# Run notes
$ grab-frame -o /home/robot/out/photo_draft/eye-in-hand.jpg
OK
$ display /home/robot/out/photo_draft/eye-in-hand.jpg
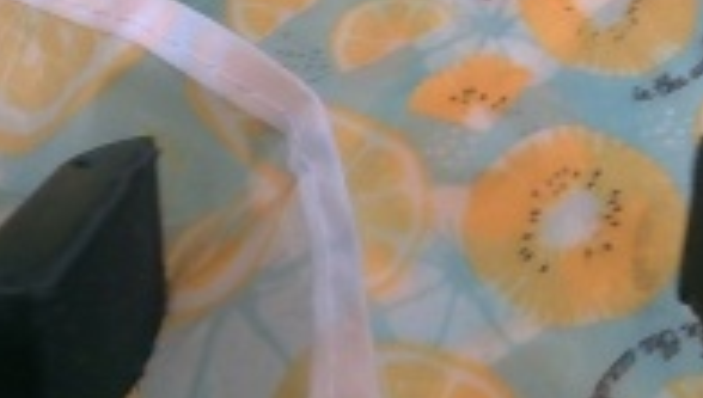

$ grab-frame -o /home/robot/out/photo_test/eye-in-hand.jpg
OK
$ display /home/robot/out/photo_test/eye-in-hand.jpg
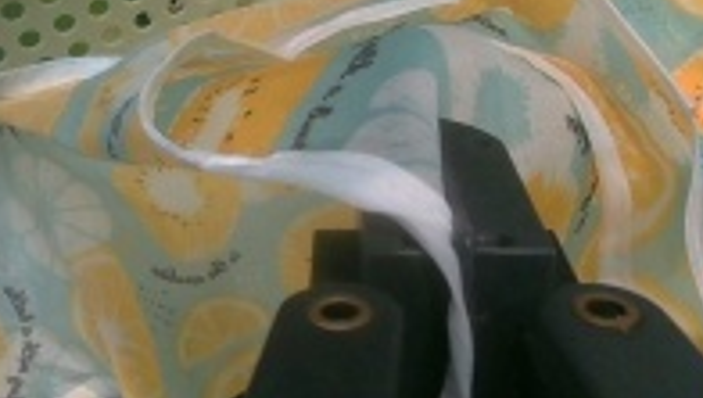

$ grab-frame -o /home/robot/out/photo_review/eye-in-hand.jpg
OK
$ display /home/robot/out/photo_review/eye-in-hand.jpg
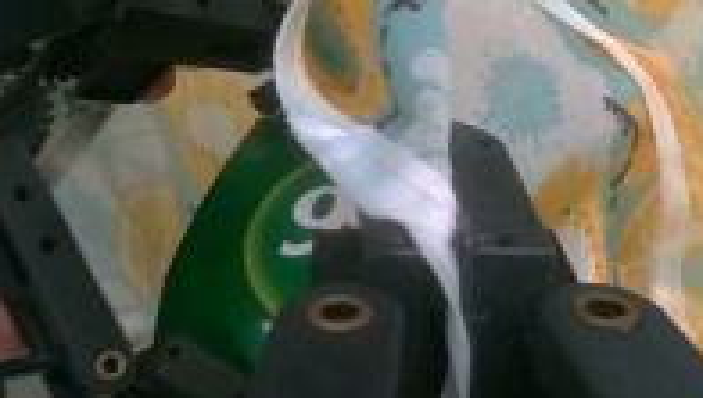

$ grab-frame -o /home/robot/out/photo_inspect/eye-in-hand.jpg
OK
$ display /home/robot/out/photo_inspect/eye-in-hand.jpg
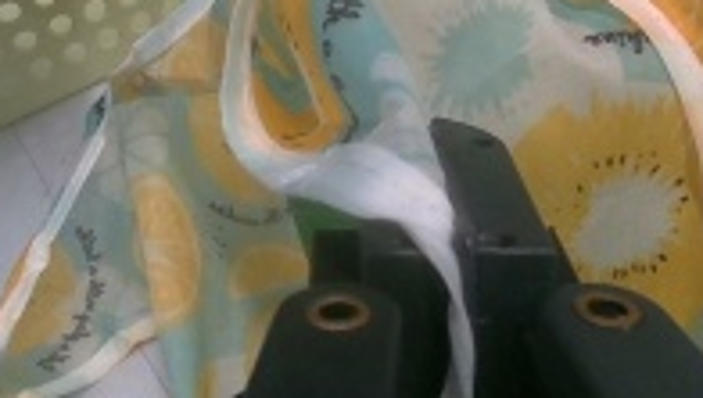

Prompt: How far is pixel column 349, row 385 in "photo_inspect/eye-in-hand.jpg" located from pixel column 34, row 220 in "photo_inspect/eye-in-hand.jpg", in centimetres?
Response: 26.9

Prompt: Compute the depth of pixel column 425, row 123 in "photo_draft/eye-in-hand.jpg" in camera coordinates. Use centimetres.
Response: 19.5

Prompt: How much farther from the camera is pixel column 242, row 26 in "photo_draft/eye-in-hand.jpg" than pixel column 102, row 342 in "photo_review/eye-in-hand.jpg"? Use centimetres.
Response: 7.1

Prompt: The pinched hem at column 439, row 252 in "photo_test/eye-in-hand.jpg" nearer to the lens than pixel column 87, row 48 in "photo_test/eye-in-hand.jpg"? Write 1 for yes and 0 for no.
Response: 1

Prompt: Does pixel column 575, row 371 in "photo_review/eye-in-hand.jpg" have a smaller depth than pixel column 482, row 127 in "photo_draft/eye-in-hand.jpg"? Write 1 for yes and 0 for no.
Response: 1

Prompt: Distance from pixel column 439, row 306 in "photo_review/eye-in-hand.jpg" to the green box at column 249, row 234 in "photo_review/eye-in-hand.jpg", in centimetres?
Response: 8.7

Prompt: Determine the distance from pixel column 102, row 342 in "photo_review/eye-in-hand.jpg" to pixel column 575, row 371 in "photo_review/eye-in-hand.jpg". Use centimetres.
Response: 9.7

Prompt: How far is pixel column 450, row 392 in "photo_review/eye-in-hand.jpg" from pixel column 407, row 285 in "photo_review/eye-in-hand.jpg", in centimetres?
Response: 1.2

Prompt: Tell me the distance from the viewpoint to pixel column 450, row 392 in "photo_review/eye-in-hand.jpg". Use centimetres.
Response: 8.3

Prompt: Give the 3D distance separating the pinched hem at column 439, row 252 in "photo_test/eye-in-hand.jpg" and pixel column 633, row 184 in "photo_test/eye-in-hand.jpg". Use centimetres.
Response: 10.1

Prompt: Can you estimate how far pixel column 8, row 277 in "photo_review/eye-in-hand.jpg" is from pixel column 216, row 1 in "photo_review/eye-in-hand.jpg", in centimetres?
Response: 7.5

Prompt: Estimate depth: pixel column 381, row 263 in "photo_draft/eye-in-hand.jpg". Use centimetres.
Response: 17.9

